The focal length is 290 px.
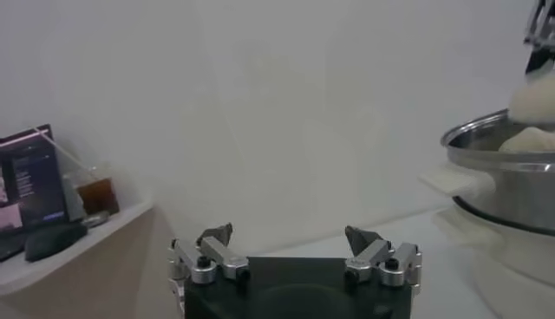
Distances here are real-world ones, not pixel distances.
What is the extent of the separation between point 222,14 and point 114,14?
0.255m

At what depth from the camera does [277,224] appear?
709 millimetres

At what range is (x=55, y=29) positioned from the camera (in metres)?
0.667

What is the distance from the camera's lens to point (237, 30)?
63.4cm

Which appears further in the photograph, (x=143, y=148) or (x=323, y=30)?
(x=143, y=148)

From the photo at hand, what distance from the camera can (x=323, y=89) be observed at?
64.0 centimetres

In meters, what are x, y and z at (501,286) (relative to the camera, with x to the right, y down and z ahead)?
(0.246, 0.138, 0.311)

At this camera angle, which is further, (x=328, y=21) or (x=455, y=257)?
(x=328, y=21)

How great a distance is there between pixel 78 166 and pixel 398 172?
0.787m

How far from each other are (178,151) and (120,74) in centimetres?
22.6

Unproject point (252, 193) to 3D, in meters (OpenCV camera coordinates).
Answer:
(-0.064, 0.080, 0.700)

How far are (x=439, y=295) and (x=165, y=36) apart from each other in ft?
2.382

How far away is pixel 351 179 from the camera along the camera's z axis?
67.0 cm

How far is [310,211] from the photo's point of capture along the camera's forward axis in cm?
69.4

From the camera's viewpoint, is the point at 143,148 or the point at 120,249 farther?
the point at 120,249

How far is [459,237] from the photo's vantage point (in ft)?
1.016

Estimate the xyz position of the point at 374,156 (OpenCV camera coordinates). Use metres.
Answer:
(0.219, -0.010, 0.656)

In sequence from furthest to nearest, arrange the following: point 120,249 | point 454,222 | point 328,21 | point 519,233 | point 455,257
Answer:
point 120,249, point 328,21, point 455,257, point 454,222, point 519,233

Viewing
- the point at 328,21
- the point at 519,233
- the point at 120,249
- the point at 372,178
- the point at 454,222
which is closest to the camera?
the point at 519,233

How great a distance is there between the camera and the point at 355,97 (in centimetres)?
63.6

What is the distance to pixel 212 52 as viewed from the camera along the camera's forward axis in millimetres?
647

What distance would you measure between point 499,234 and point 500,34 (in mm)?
507

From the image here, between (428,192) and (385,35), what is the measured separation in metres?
0.365
